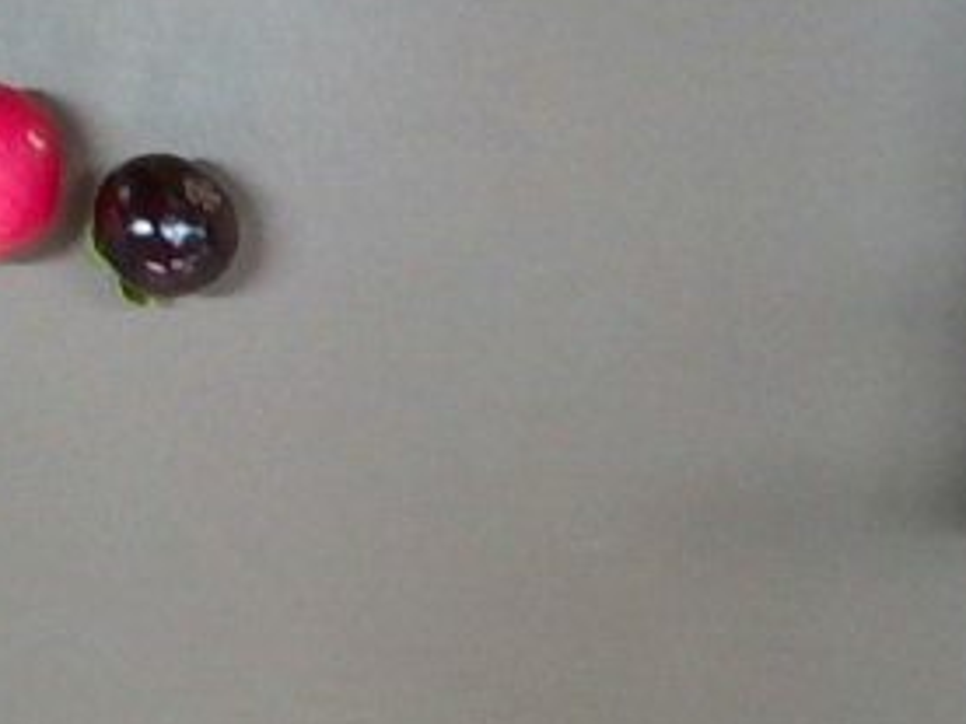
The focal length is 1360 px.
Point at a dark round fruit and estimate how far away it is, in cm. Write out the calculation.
Position in the image: (166, 229)
Opposite edges: (92, 225), (236, 225)
Size in pixels = 236 − 92 = 144 px
Actual size ≈ 5.8 cm
Depth = focal length × actual size / size in pixels = 1360 × 5.8 / 144 = 54.8 cm
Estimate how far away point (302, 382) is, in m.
0.609
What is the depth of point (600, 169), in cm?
58.8
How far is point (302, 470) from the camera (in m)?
0.616
